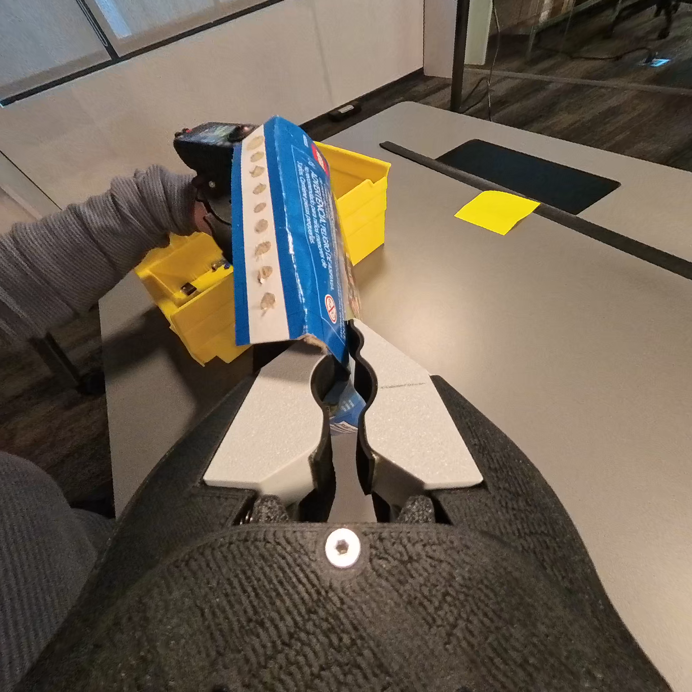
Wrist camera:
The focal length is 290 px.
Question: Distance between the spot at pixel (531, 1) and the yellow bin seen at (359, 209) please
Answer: 145.9 inches

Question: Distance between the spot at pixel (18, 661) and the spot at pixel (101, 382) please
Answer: 57.8 inches

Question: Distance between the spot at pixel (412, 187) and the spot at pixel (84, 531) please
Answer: 23.5 inches

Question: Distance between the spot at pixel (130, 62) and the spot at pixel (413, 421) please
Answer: 113.8 inches

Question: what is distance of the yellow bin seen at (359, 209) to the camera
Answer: 13.0 inches

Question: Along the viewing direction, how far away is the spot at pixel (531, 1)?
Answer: 94.1 inches

